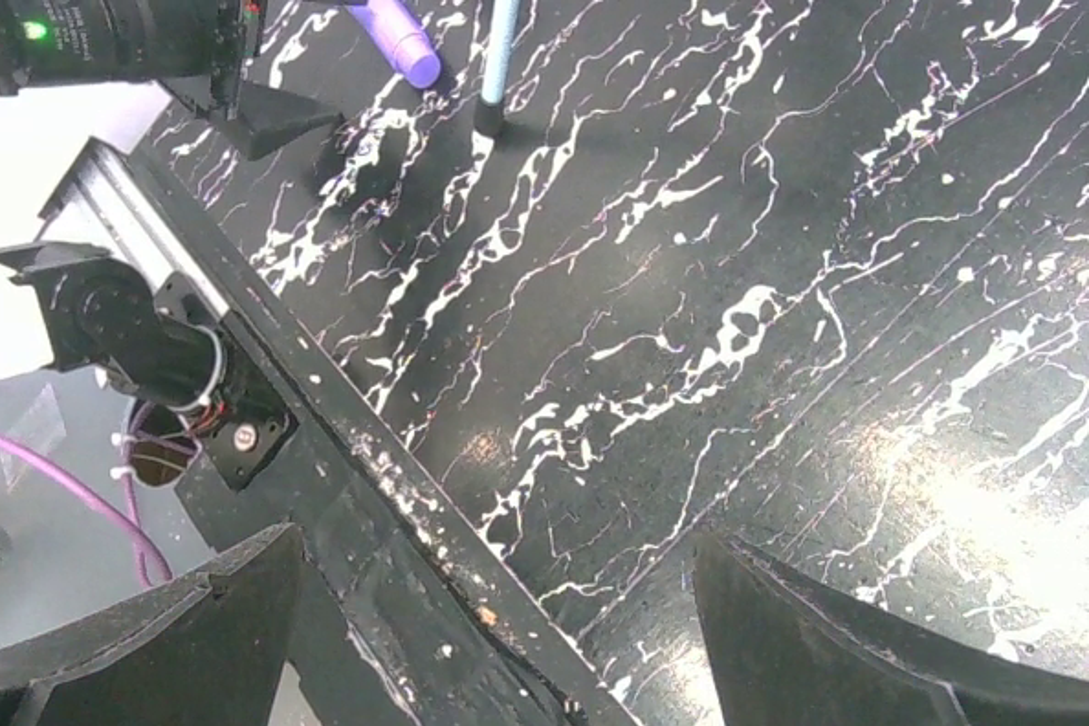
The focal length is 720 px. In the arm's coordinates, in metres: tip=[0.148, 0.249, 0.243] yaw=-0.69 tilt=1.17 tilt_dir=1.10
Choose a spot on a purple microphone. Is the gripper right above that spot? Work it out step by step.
Purple microphone: at (398, 35)
Going straight down, the gripper lands at: (719, 591)
Error right in the picture ≈ -0.172 m
Error up in the picture ≈ 0.364 m
Picture right, in the arm's axes = (cos(yaw), sin(yaw)) = (cos(-0.69), sin(-0.69)) = (0.771, -0.637)
Picture up, in the arm's axes = (-sin(yaw), cos(yaw)) = (0.637, 0.771)
Move = error right × picture right + error up × picture up = -0.172 × (0.771, -0.637) + 0.364 × (0.637, 0.771) = (0.099, 0.390) m
New position = tip + move = (0.148, 0.249) + (0.099, 0.390) = (0.247, 0.639) m
Length of the move = √(0.099² + 0.390²) = 0.402 m
Lined up (within 0.02 m)? 0.402 ≥ 0.02, so no
